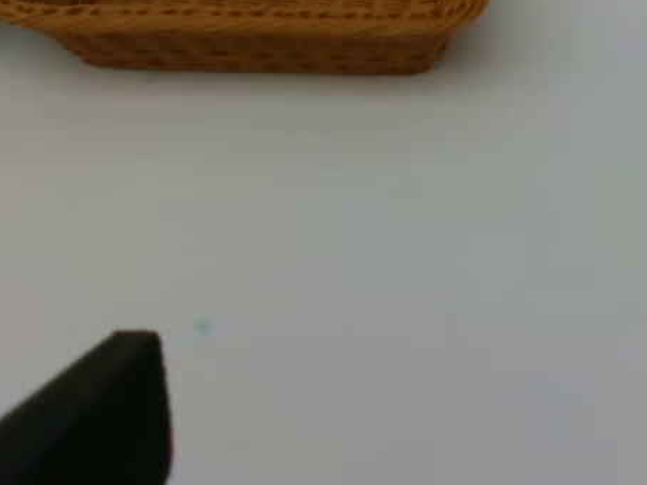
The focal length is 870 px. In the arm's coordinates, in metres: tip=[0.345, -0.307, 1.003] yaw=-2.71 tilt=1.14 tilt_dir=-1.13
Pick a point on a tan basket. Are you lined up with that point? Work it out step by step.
Tan basket: pixel (264, 35)
Spot straight below the gripper: below the image
Gap right in the image ≈ -0.101 m
Gap up in the image ≈ 0.359 m
Image right, in the arm's axes = (cos(yaw), sin(yaw)) = (cos(-2.71), sin(-2.71)) = (-0.908, -0.418)
Image up, in the arm's axes = (-sin(yaw), cos(yaw)) = (0.418, -0.908)
Move = gap right × image right + gap up × image up = -0.101 × (-0.908, -0.418) + 0.359 × (0.418, -0.908) = (0.242, -0.284) m
Target = tip + move = (0.345, -0.307) + (0.242, -0.284) = (0.587, -0.591) m
Length of the move = √(0.242² + (-0.284)²) = 0.373 m
Lined up (within 0.02 m)? 0.373 ≥ 0.02, so no
